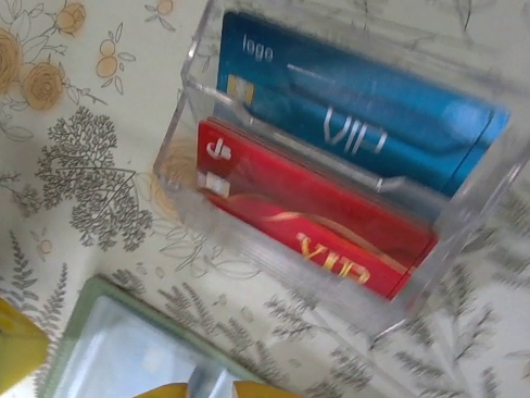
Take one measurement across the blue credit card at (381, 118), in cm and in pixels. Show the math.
Physical size ≈ 8.8 cm
Edges: (220, 59), (481, 156)
Size in the image = √((481 - 220)² + (156 - 59)²) = 278 px
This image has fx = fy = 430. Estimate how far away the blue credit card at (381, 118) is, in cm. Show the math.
Distance from the camera = focal length · physical size / size in the image = 430 · 8.8 / 278 = 13.6 cm
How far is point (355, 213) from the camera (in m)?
0.135
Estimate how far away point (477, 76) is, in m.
0.161
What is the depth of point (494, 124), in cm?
11.0
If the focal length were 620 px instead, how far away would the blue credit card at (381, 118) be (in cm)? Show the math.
Distance from the camera = focal length · physical size / size in the image = 620 · 8.8 / 278 = 19.6 cm
